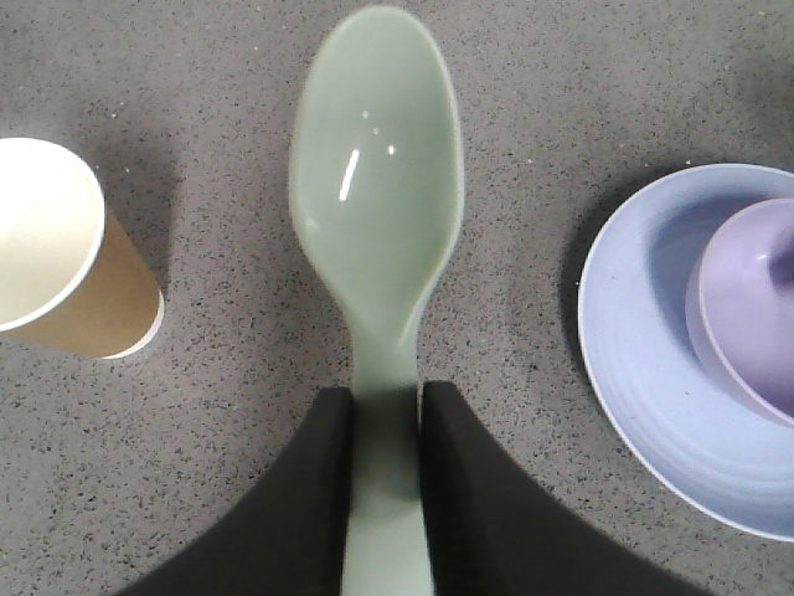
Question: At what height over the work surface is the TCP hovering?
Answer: 0.248 meters

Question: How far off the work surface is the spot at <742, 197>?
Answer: 0.019 meters

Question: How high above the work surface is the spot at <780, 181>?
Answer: 0.027 meters

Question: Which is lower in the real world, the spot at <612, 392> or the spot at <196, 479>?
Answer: the spot at <196, 479>

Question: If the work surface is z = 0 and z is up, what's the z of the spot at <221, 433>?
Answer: 0.000 meters

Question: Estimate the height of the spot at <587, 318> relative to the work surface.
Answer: 0.026 meters

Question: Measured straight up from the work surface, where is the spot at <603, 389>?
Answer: 0.025 meters

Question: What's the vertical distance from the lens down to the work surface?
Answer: 0.371 meters

